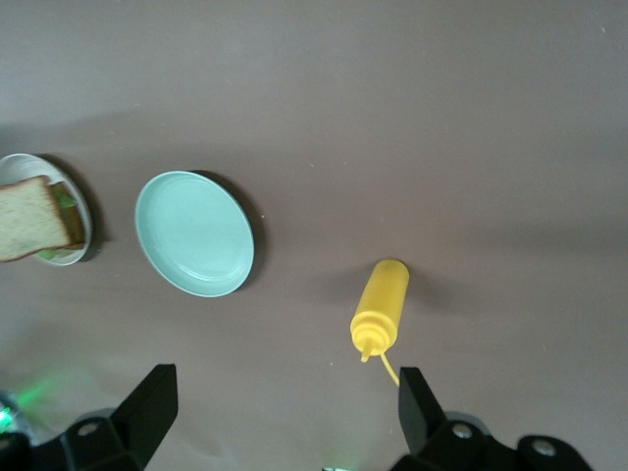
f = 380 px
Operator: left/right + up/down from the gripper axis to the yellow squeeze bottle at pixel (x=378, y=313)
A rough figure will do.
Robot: right by 7cm, down by 4cm
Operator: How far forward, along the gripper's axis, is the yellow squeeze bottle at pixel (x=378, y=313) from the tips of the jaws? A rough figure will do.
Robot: 21cm
